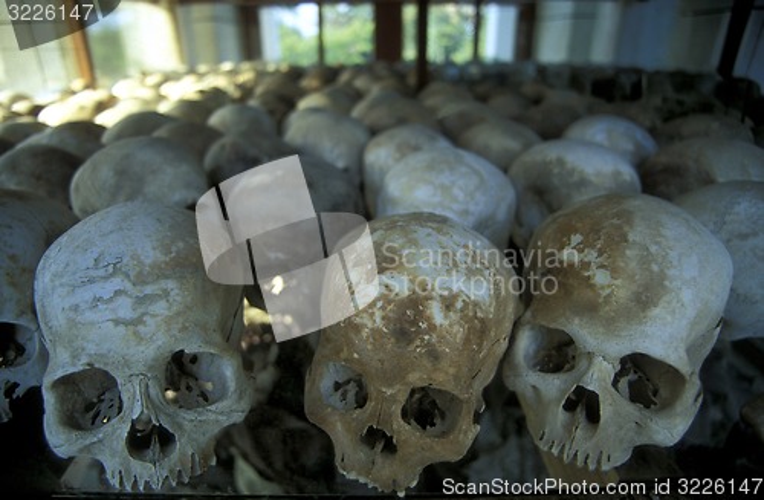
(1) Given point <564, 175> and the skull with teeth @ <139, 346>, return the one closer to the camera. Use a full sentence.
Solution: Between the skull with teeth @ <139, 346> and point <564, 175>, the nearer to the camera turns out to be the skull with teeth @ <139, 346>.
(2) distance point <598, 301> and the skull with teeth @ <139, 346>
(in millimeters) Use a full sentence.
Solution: The real-world distance between point <598, 301> and the skull with teeth @ <139, 346> is approximately 284 millimeters.
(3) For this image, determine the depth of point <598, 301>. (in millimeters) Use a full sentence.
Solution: The camera sees point <598, 301> at a depth of 449 millimeters.
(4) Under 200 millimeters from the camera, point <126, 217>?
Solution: nope
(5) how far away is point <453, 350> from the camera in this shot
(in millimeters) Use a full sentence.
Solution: Measured from the camera, point <453, 350> is 419 millimeters away.
